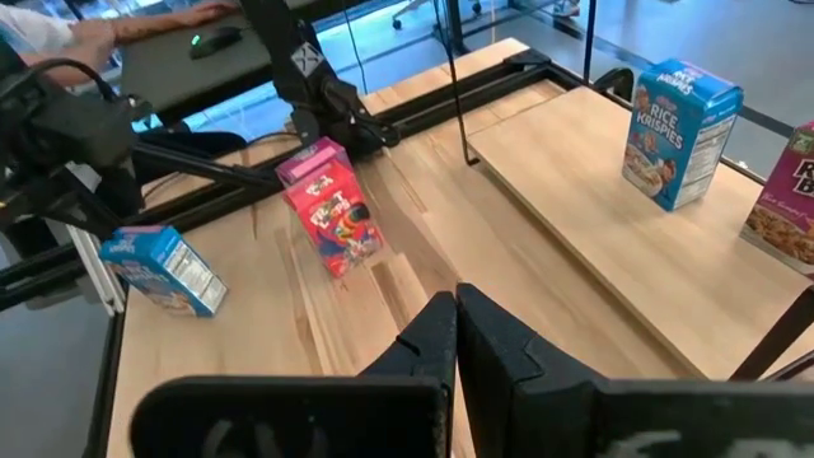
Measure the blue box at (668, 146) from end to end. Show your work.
Physical span ≈ 12.6 cm
Endpoints: (649, 194), (699, 69)
Span in pixels = √((699 - 649)² + (194 - 69)²) = 135 px
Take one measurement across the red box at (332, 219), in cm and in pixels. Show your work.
Physical span ≈ 7.2 cm
Endpoints: (309, 233), (364, 201)
Span in pixels = √((364 - 309)² + (233 - 201)²) = 64 px
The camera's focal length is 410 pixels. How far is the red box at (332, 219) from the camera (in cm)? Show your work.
Distance from the camera = focal length · physical span / span in pixels = 410 · 7.2 / 64 = 46.1 cm
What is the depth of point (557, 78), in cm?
69.7
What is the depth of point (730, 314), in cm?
34.2
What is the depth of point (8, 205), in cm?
31.0
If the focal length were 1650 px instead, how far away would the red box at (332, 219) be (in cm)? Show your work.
Distance from the camera = focal length · physical span / span in pixels = 1650 · 7.2 / 64 = 185.6 cm
